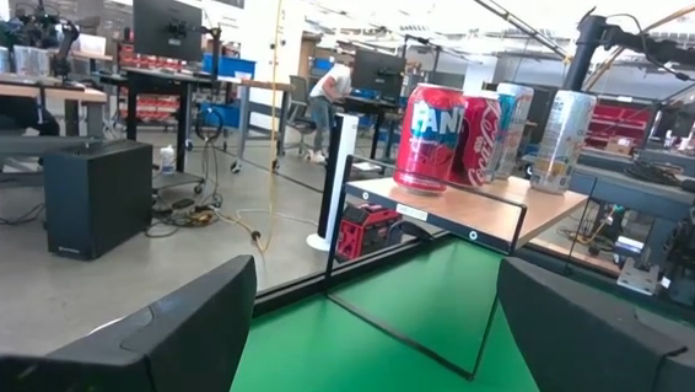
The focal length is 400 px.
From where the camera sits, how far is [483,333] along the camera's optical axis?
0.468 m

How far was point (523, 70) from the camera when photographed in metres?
4.212

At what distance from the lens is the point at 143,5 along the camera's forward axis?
9.089 ft

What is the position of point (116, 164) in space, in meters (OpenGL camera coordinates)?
(-1.214, 0.167, -2.059)

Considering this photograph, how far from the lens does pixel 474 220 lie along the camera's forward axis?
39.4 centimetres

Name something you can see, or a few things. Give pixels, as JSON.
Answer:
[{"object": "shelf", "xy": [523, 210]}]

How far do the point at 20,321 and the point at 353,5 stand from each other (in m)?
4.192

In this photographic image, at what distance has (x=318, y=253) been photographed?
2437 mm

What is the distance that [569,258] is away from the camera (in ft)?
2.328

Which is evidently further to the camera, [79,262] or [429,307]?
[79,262]

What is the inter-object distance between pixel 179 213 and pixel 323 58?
2.760 m

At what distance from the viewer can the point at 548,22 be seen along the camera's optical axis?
3932 mm

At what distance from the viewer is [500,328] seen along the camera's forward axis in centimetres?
48.4

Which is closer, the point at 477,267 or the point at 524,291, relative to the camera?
the point at 524,291

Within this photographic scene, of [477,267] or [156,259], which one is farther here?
[156,259]

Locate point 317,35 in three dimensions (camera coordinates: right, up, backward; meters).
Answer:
(-0.347, 1.841, -4.577)

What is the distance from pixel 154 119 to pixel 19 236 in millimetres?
1756

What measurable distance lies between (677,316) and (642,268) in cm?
17.2
